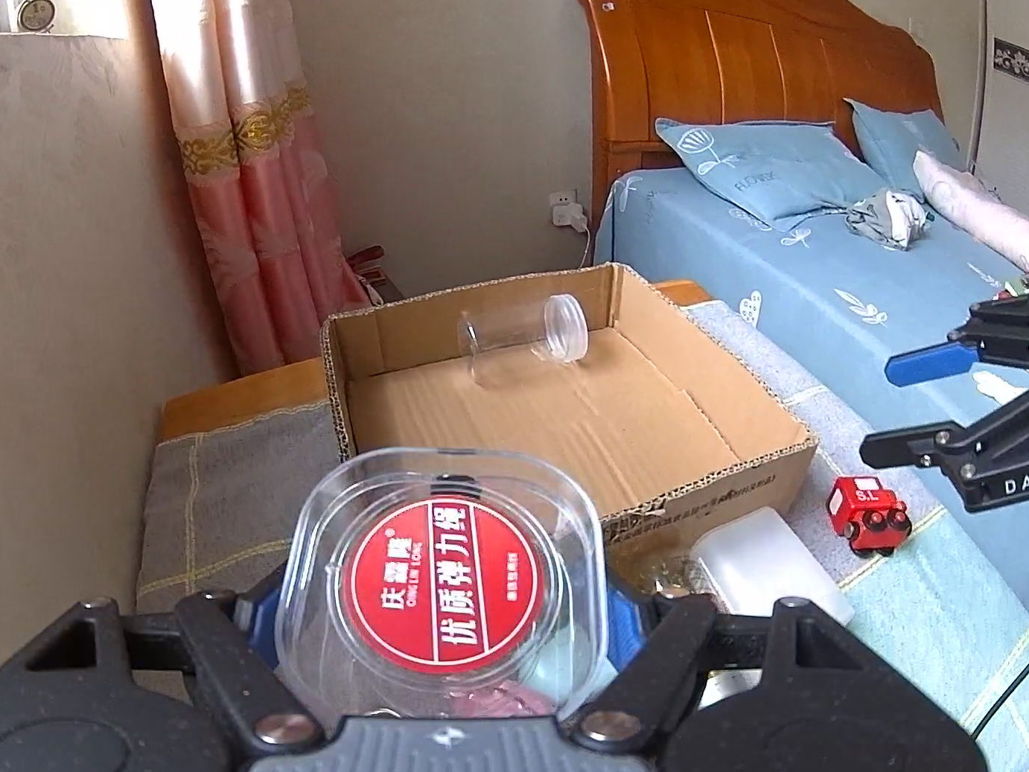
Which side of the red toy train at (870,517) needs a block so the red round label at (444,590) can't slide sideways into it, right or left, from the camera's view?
left
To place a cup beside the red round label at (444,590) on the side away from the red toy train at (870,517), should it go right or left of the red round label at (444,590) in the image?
left
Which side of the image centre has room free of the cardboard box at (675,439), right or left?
left
